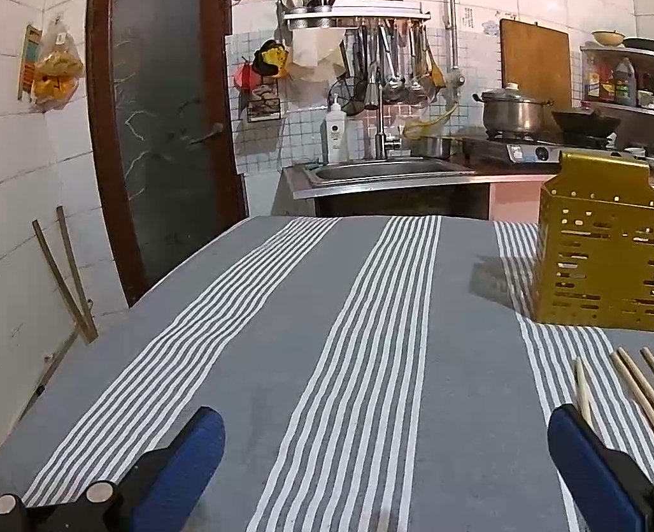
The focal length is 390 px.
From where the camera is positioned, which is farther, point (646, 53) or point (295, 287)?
point (646, 53)

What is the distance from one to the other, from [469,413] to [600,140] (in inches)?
63.82

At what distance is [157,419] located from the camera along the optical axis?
263 millimetres

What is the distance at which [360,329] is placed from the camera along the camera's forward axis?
1.174 ft

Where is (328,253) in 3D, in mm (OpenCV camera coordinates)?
(2, -17, 539)

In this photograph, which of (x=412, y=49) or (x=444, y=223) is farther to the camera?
(x=412, y=49)

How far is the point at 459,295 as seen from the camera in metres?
0.40

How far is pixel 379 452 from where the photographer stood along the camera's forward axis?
22.3 cm

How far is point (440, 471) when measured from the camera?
202mm

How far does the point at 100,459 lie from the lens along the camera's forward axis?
0.734 ft

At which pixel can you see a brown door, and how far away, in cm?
(160, 111), 144.6 cm

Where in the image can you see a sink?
(384, 172)

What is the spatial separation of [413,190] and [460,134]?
59.4 centimetres

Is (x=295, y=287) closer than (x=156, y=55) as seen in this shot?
Yes

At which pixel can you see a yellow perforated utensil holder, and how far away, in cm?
(611, 262), 29.2 cm

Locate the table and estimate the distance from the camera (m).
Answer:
(321,341), 0.347 m

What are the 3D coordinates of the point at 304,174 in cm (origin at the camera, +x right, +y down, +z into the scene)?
(-8.3, -31.3, 132.4)

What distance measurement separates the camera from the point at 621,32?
150.7 centimetres

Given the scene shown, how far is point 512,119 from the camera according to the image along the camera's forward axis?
126.5cm

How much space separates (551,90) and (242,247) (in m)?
1.78

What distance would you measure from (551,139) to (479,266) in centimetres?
125.6
